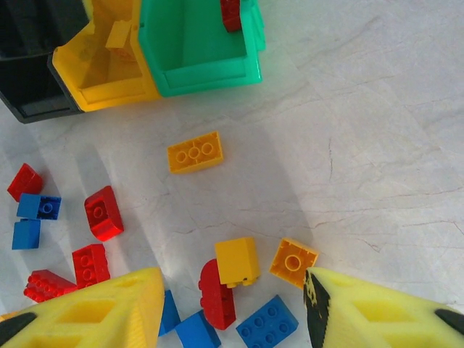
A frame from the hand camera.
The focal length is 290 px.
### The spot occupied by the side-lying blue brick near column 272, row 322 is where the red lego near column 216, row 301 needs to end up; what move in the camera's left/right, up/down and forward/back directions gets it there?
0.051 m to the right / 0.015 m down / 0.010 m back

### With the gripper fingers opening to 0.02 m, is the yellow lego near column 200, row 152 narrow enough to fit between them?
no

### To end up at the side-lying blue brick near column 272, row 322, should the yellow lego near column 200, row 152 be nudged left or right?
right

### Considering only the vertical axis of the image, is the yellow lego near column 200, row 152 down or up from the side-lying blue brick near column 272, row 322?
up

